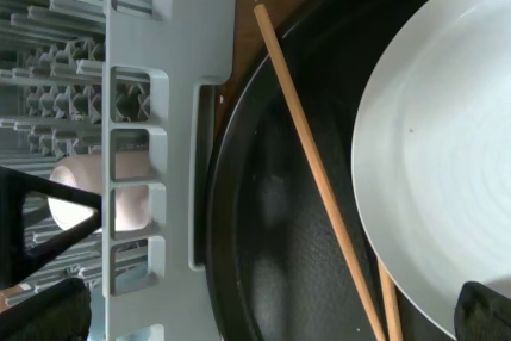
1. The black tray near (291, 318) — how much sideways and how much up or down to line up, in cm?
right: 1 / down: 15
